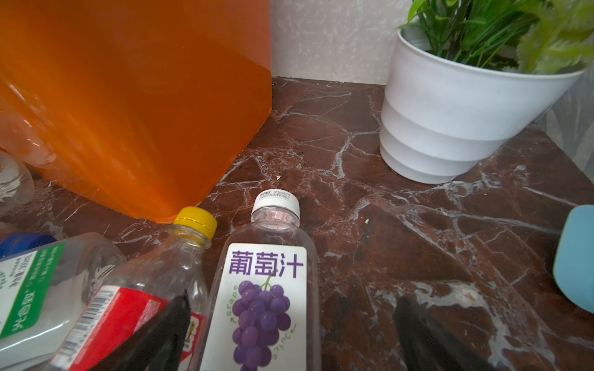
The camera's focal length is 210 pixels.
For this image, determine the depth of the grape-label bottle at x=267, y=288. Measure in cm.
It's 12.5 centimetres away.
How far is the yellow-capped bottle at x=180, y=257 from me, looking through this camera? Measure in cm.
Depth: 13.0 centimetres.
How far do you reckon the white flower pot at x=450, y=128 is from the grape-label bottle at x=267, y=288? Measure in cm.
I get 17.8 centimetres.
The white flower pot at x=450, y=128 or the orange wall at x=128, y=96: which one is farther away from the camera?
The white flower pot is deeper.
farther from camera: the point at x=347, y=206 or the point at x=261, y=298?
Probably the point at x=347, y=206.
